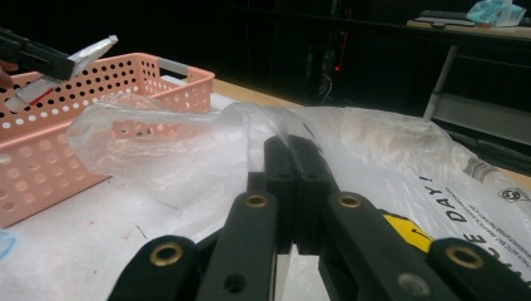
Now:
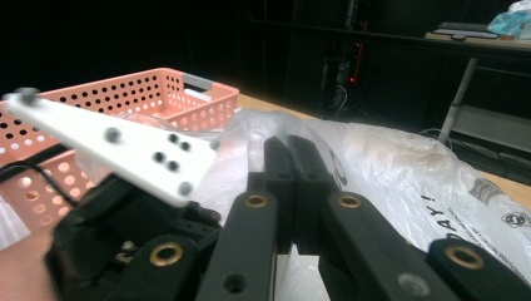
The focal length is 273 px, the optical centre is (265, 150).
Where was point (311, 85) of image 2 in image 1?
[296, 74]
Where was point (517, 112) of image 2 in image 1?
[494, 99]
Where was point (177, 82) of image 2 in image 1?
[152, 67]
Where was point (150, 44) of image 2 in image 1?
[129, 31]
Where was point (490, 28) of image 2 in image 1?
[468, 16]
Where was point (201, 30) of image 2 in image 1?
[182, 17]
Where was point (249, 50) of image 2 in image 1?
[233, 38]
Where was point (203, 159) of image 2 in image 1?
moved
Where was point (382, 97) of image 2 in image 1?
[366, 85]
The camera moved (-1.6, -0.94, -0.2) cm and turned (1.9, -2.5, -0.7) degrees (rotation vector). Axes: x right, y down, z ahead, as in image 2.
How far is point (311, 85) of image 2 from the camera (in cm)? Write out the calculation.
Same point in image 1: (296, 74)
Lens distortion: small
Corrected for the turn = (296, 74) rotated by (-1.9, 2.5, 0.7) degrees = (309, 84)
Disparity in x = 309 - 311 = -2 px, too small to triangulate
Depth by eye ≈ 168.3 cm
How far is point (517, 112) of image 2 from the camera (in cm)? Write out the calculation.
Same point in image 1: (494, 99)
Lens distortion: small
Corrected for the turn = (494, 99) rotated by (-1.9, 2.5, 0.7) degrees = (514, 109)
Disparity in x = 514 - 517 = -3 px, too small to triangulate
Depth by eye ≈ 126.6 cm
